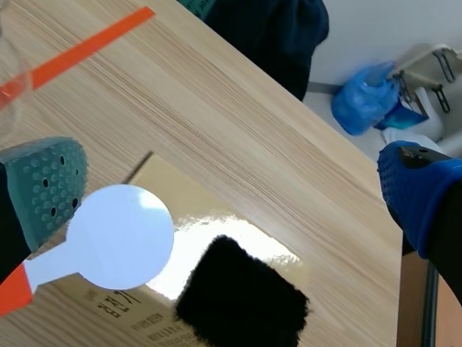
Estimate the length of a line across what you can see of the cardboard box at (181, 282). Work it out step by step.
True size ≈ 14.4 cm
Edges: (140, 340), (234, 210)
Apparent size = √((234 - 140)² + (340 - 210)²) = 160 px
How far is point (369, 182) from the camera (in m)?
0.613
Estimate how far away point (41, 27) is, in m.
0.419
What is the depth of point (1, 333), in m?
0.265
